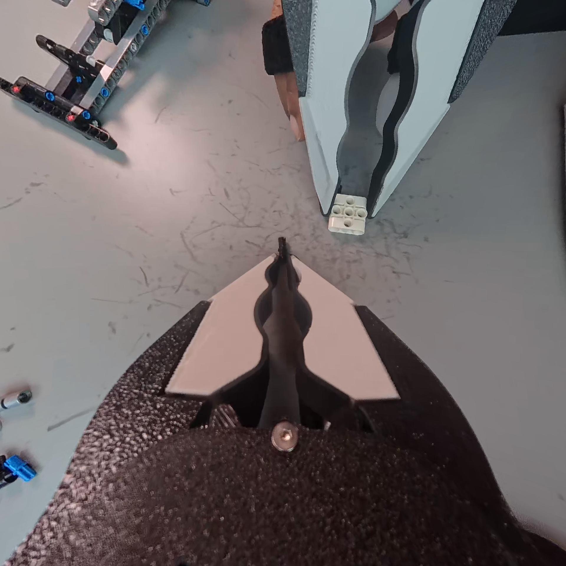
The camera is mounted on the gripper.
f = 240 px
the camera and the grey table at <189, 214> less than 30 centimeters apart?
yes
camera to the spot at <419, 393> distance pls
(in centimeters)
6.5 centimeters
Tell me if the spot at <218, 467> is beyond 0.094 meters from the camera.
no
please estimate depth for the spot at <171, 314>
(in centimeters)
14.8 centimeters
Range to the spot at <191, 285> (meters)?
0.152 meters
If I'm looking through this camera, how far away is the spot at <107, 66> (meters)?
0.171 meters
